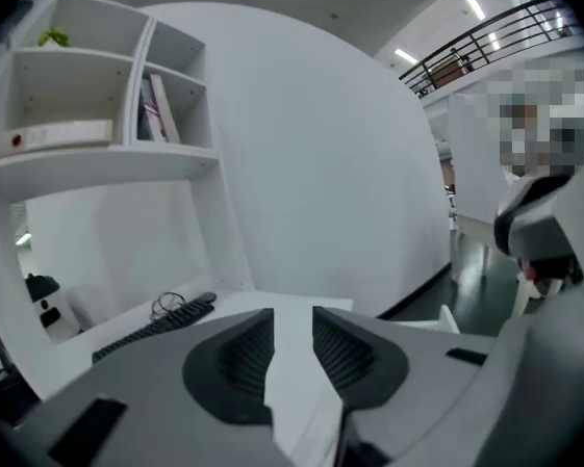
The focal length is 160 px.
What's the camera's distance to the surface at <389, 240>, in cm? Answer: 102.0 cm, roughly.
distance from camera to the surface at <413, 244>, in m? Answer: 1.107 m or so.
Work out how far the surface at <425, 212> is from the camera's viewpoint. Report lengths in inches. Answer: I'd say 45.2 in.
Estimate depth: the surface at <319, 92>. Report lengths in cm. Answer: Looks like 82.1 cm.
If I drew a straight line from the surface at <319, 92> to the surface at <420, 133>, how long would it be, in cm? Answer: Approximately 115.0 cm.
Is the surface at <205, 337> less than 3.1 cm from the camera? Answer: no
